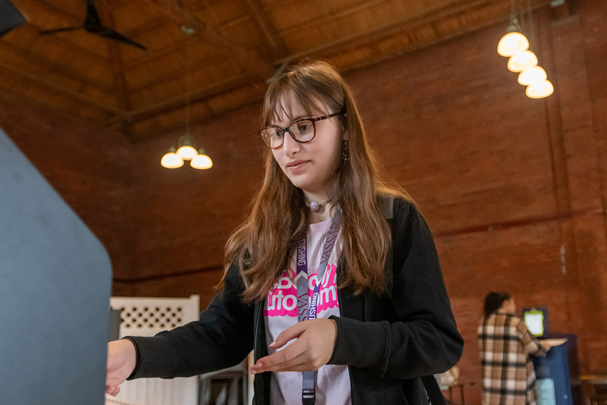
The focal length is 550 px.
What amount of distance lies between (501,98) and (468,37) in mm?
1059

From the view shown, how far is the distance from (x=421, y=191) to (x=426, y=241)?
6824 mm

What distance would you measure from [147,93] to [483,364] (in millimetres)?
7959

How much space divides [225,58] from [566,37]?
5278mm

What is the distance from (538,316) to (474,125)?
2.87 metres

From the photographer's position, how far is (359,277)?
87 cm

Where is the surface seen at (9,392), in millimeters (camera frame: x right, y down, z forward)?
(-178, 117, 355)

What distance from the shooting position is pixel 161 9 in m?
7.87

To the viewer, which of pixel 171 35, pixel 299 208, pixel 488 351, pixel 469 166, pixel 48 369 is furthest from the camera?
pixel 171 35

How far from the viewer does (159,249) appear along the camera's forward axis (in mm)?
10206

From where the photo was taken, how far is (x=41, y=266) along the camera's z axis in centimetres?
39

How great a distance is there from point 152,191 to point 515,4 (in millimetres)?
6964

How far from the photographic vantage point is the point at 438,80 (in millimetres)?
7774

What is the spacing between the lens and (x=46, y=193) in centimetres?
40

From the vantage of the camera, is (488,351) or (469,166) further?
(469,166)

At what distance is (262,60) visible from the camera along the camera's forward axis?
8944 millimetres

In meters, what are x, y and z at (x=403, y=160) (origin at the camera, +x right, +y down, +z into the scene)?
(1.45, -0.59, 7.87)

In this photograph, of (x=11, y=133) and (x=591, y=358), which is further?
(x=11, y=133)

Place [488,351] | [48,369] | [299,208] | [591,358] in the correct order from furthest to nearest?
[591,358]
[488,351]
[299,208]
[48,369]

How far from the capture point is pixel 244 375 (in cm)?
751

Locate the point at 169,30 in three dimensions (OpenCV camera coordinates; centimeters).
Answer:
(-208, -271, 927)

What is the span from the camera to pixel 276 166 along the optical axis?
1.16 meters
